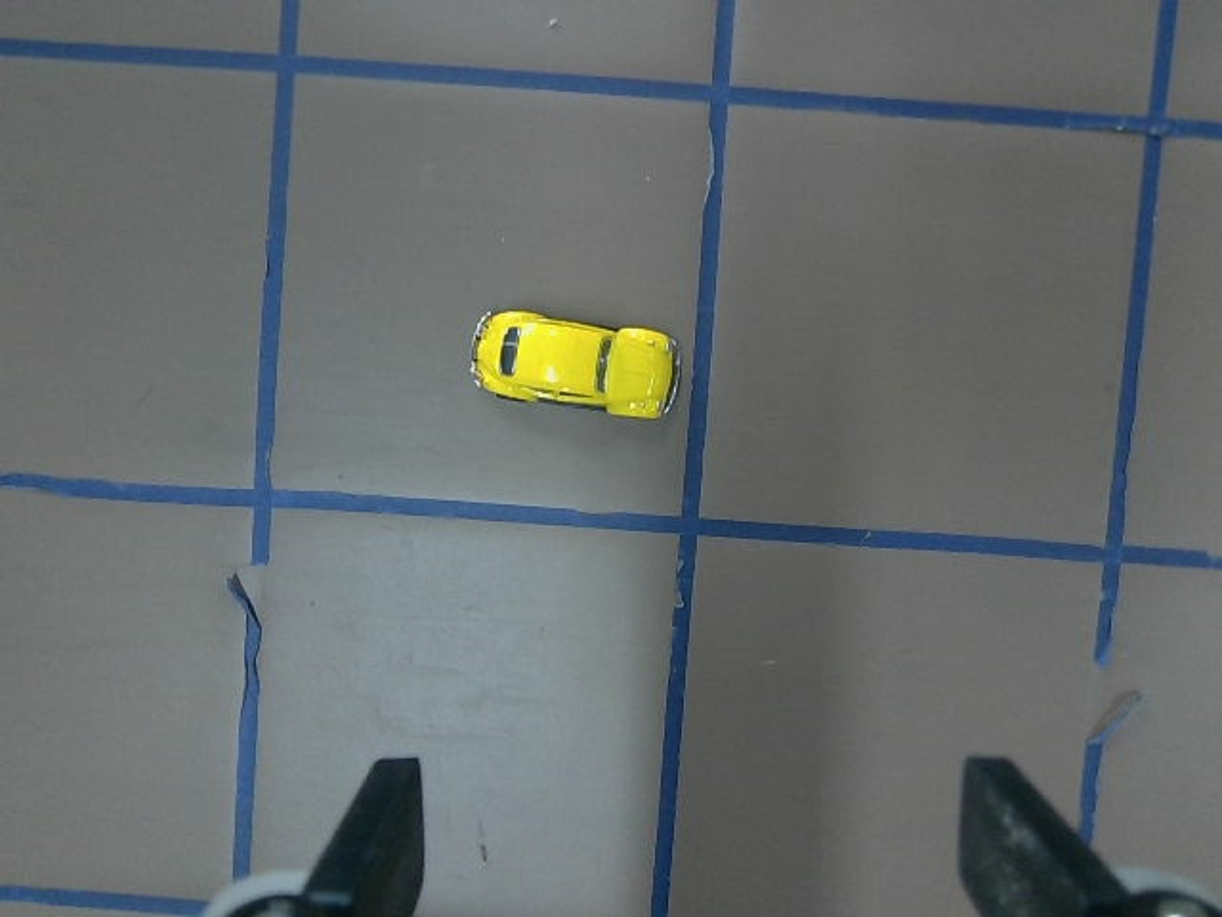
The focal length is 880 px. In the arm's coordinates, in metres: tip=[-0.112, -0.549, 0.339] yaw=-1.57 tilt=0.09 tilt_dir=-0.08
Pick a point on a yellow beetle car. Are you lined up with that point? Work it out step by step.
Yellow beetle car: pixel (527, 354)
Spot straight below the gripper: (634, 552)
Error right in the picture ≈ -0.058 m
Error up in the picture ≈ 0.111 m
Picture right, in the arm's axes = (cos(yaw), sin(yaw)) = (cos(-1.57), sin(-1.57)) = (0.001, -1.000)
Picture up, in the arm's axes = (-sin(yaw), cos(yaw)) = (1.000, 0.001)
Move = error right · picture right + error up · picture up = -0.058 · (0.001, -1.000) + 0.111 · (1.000, 0.001) = (0.111, 0.058) m
New position = tip + move = (-0.112, -0.549) + (0.111, 0.058) = (-0.001, -0.491) m
Distance to move = √(0.111² + 0.058²) = 0.125 m
Lined up (within 0.02 m)? 0.125 ≥ 0.02, so no
